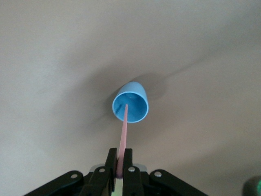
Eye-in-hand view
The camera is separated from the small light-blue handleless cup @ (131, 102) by 39.5 centimeters.
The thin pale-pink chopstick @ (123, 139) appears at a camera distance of 18.4 centimeters.
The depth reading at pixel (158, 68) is 40.5 centimeters.
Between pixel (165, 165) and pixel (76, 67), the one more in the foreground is pixel (76, 67).
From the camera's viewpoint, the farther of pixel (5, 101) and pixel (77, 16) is pixel (5, 101).
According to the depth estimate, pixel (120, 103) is 37.6 centimeters from the camera.
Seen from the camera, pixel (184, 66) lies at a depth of 39.8 centimeters.
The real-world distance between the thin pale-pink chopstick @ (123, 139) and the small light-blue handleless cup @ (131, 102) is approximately 21.4 centimeters.
